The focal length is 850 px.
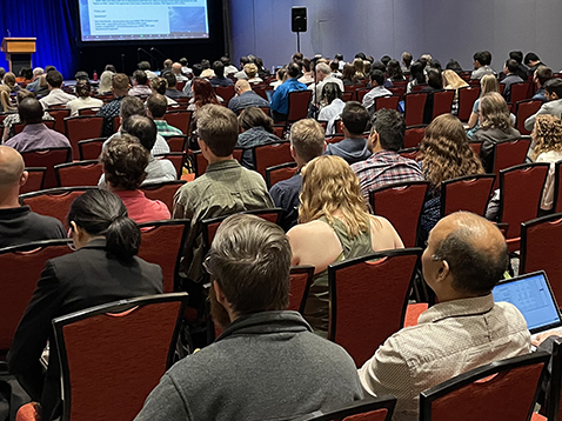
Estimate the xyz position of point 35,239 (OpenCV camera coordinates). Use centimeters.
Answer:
(-99, 11, 362)

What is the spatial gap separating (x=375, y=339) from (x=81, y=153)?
434 centimetres

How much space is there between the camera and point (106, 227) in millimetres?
3177

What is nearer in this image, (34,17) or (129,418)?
(129,418)

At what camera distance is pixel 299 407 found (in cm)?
192

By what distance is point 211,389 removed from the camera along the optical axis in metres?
1.87

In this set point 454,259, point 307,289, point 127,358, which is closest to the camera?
point 454,259

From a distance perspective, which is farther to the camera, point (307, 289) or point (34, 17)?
point (34, 17)

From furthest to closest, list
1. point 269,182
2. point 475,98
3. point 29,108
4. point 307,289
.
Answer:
point 475,98
point 29,108
point 269,182
point 307,289

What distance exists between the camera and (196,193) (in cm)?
441

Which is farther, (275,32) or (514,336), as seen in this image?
(275,32)

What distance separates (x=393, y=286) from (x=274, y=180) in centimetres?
229

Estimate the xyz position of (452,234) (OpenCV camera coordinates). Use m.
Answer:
(0.47, 0.07, 2.31)

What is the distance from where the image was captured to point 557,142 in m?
5.65

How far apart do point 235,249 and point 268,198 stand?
2499 mm

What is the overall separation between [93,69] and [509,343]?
74.8ft

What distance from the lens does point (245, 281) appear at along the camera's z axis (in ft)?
6.60

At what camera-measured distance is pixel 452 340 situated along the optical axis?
7.32 ft

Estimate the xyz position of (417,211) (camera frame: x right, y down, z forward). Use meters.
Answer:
(0.78, 0.00, 4.78)

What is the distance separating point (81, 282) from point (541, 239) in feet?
6.78

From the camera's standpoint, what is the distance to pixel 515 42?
52.9ft

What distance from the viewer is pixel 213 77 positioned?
14505mm

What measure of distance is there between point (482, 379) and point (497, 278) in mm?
439
